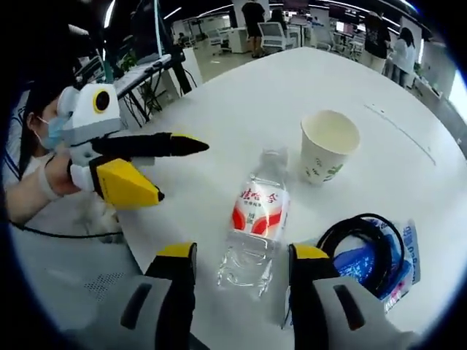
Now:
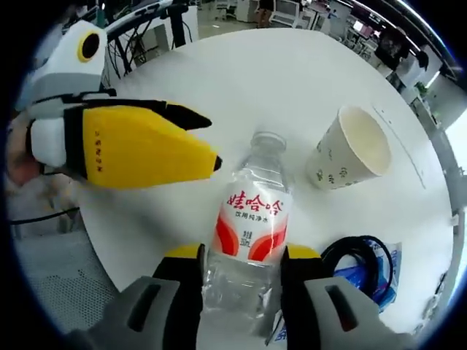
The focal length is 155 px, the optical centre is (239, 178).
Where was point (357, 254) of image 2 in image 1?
[362, 234]
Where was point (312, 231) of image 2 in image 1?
[312, 219]
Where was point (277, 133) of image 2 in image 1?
[273, 148]
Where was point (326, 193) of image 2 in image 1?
[320, 187]
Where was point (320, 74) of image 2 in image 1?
[308, 88]
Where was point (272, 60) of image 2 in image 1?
[264, 89]
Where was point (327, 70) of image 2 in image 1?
[314, 82]
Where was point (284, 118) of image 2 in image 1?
[277, 136]
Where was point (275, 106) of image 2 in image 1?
[269, 128]
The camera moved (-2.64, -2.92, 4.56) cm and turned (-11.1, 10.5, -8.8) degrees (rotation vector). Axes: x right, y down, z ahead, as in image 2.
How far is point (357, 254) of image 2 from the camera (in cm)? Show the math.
Same point in image 1: (362, 234)
Lens distortion: too large to triangulate
Depth by eye ~ 12.2 cm
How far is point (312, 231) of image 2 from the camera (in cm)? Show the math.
Same point in image 1: (312, 219)
Lens distortion: too large to triangulate
Depth by eye ~ 14.1 cm
